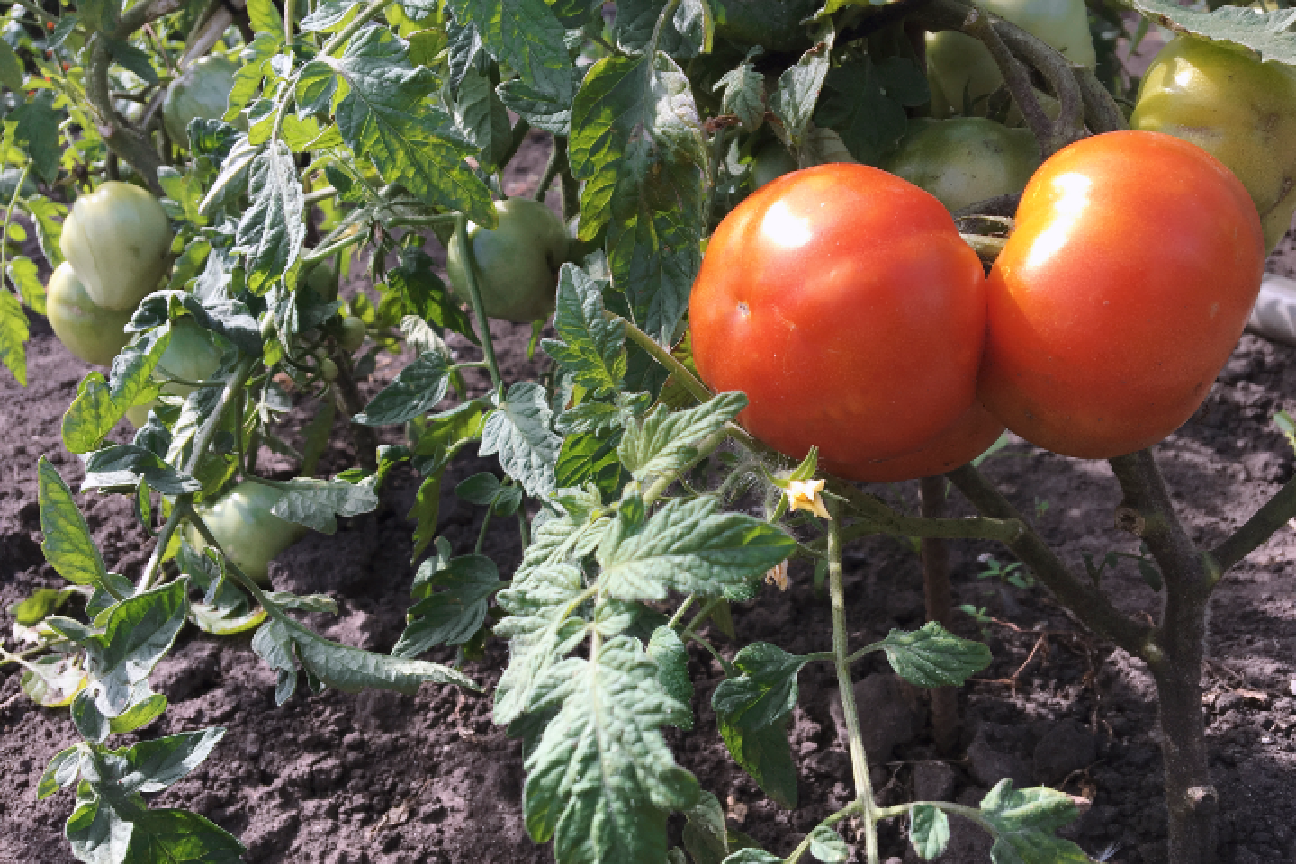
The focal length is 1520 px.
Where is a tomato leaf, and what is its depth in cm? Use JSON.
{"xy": [605, 758], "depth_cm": 33.4}
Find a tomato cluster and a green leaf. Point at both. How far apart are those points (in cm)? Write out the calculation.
Tomato cluster: at (962, 337), depth ≈ 38.6 cm
Green leaf: at (342, 663), depth ≈ 49.5 cm
Difference in the image plane ≈ 20.5 cm
Depth difference = 49.5 - 38.6 = 10.9 cm
Total distance = √(difference in the image plane² + depth difference²) = √(20.5² + 10.9²) = 23.2 cm
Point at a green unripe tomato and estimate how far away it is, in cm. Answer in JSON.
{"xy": [965, 159], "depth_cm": 45.6}
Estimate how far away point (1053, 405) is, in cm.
38.5
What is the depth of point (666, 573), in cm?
34.1
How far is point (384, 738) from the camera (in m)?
0.659
